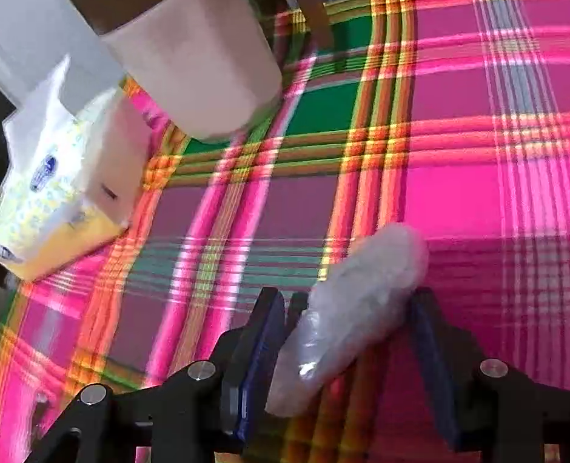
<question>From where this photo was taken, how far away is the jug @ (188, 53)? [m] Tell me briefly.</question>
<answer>0.165 m from the camera.</answer>
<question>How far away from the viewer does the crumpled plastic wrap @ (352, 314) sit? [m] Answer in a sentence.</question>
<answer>It's about 0.112 m away.</answer>
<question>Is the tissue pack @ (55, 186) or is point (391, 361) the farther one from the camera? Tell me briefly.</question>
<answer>Farther: the tissue pack @ (55, 186)</answer>
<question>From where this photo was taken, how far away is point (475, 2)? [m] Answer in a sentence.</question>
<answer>It's about 0.184 m away.</answer>
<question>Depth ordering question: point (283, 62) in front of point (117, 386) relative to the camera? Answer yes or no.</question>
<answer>no</answer>
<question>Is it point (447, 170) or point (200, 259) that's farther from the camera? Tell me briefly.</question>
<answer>Point (200, 259).</answer>
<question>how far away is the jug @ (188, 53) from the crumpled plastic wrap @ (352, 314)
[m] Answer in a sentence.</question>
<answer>I'd say 0.142 m.</answer>
